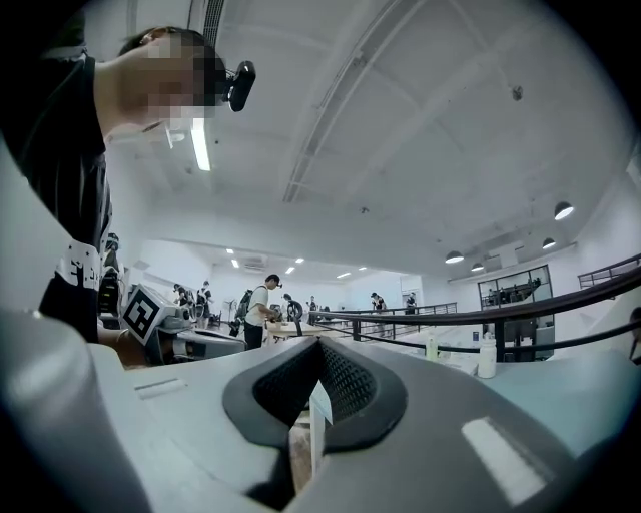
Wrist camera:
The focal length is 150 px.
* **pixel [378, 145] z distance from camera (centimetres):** 223
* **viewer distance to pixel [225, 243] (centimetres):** 293
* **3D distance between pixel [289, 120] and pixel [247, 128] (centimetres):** 69
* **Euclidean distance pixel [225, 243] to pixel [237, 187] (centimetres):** 131
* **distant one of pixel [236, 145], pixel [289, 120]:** pixel [236, 145]
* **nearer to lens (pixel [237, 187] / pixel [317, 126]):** pixel [317, 126]
